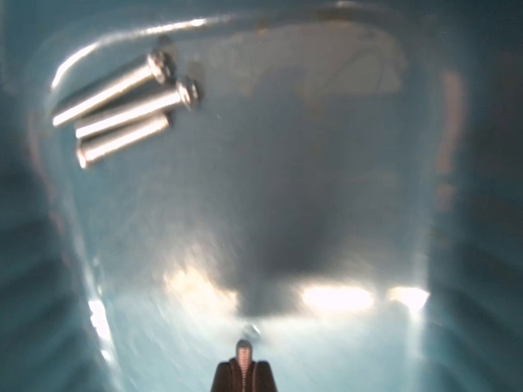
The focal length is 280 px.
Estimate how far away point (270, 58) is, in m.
0.086
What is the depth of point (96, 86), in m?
0.092
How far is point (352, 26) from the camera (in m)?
0.081
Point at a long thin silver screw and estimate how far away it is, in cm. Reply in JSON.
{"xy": [180, 95], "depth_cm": 9.2}
